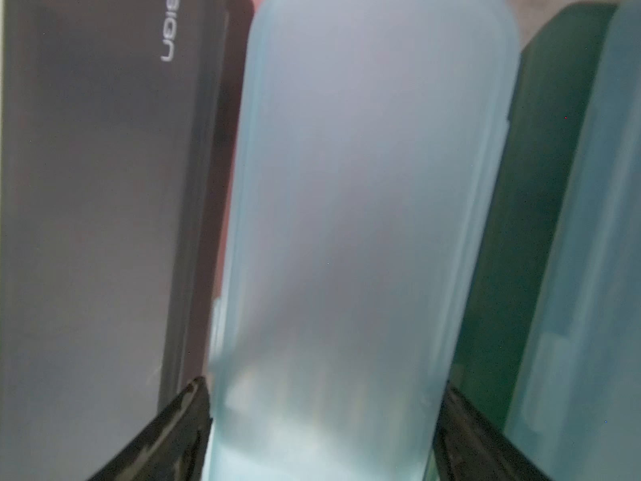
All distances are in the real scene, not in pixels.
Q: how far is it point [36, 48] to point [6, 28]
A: 0.6 inches
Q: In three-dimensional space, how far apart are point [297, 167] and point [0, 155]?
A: 5.7 inches
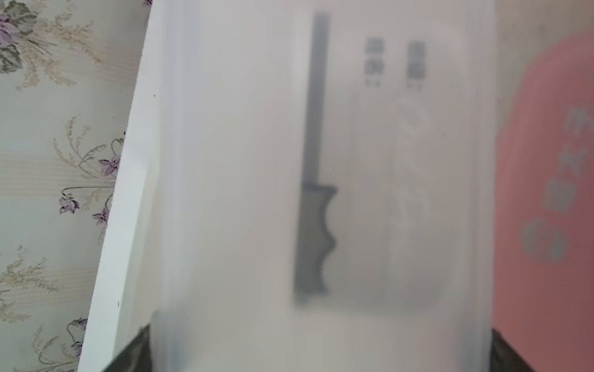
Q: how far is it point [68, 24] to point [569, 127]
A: 16.3 inches
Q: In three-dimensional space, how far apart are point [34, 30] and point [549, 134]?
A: 16.3 inches
